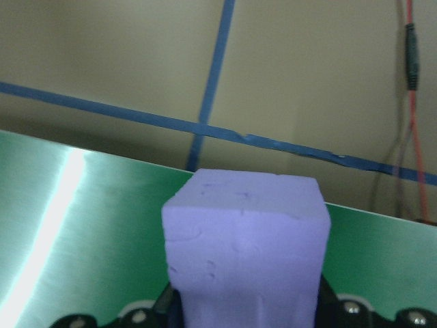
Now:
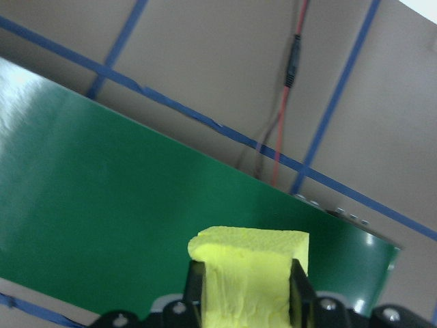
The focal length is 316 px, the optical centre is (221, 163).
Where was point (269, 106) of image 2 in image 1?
[395, 119]
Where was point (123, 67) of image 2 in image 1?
[218, 119]
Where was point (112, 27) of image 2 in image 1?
[198, 80]
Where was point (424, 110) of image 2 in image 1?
out of view
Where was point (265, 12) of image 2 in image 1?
[363, 10]
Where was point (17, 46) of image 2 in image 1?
[110, 127]
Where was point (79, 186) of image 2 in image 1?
hidden
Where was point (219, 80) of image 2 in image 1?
[327, 104]
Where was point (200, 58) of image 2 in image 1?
[300, 86]
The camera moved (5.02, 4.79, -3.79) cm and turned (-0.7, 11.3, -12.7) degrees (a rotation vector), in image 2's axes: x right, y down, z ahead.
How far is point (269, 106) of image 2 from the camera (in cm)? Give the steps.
Match in image 1: (395, 119)
Lens distortion: small
Without the rotation = (395, 119) rotated by (0.7, -11.3, 12.7) degrees = (327, 149)
Shift in x = 327 - 269 = 58 px
Pixels from centre = 327 - 221 = 106 px
Depth = (focal length * move right - pixels from centre * move ahead) / shift = (316 * 5.02 - 106 * (-3.79)) / 58 = (1586.32 - (-401.74)) / 58 = 1988.06 / 58 = 34.3 cm
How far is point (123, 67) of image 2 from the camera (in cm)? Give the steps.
Match in image 1: (218, 119)
Lens distortion: small
Without the rotation = (218, 119) rotated by (0.7, -11.3, 12.7) degrees = (166, 108)
Shift in x = 166 - 123 = 43 px
Pixels from centre = 166 - 221 = -55 px
Depth = (focal length * move right - pixels from centre * move ahead) / shift = (316 * 5.02 - (-55) * (-3.79)) / 43 = (1586.32 - 208.45) / 43 = 1377.87 / 43 = 32.0 cm
